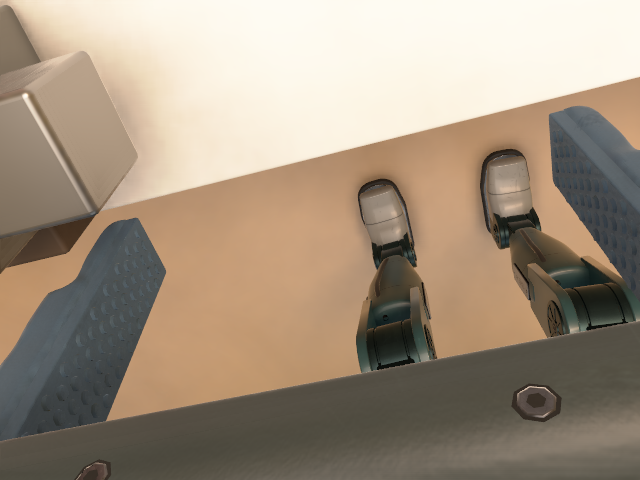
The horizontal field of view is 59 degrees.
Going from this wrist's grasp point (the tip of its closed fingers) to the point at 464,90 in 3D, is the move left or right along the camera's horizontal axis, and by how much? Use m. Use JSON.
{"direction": "right", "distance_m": 0.045}

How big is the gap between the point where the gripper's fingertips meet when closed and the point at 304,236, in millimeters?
1109

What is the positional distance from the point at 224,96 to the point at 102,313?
0.099 m

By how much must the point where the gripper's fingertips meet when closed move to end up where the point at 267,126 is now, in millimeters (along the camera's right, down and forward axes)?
(-25, -30, 53)

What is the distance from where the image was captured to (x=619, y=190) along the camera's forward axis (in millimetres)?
104

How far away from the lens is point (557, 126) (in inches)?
5.22

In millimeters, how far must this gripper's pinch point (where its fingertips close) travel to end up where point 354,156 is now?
1015

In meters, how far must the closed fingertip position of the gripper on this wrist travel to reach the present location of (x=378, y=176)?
1.037

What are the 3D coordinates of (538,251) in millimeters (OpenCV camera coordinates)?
(345, 18, 886)

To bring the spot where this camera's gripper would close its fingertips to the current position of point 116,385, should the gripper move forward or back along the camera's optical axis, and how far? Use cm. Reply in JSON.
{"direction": "back", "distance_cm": 2.5}

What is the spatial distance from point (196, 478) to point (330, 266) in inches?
48.93

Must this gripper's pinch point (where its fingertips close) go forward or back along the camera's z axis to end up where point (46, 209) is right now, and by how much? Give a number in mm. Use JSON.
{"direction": "back", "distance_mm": 21}

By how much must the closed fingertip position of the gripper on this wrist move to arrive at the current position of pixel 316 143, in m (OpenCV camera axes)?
(-0.007, -0.025, 0.056)

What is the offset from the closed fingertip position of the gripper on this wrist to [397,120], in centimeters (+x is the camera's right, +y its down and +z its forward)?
(2.3, -3.2, 5.0)

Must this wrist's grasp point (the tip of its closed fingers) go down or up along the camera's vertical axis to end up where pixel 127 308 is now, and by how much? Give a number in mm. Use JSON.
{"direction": "down", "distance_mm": 28}

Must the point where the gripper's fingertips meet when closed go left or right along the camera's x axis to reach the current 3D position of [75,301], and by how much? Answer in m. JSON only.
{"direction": "left", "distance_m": 0.060}

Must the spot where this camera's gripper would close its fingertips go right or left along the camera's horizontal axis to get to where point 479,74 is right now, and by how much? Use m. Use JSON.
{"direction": "right", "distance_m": 0.049}

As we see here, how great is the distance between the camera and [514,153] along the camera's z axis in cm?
112.0

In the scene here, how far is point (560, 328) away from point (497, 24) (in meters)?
0.628

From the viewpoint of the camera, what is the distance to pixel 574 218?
3.988 feet
